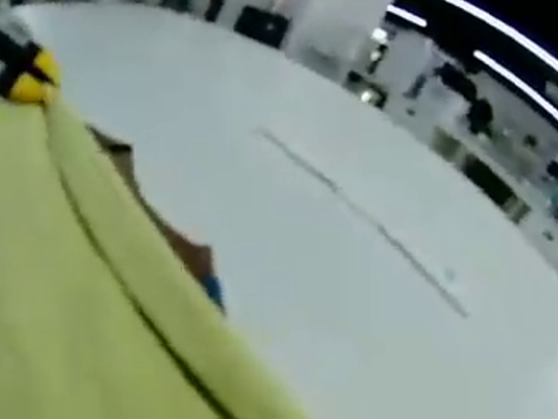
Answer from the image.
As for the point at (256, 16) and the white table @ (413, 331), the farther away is the point at (256, 16).
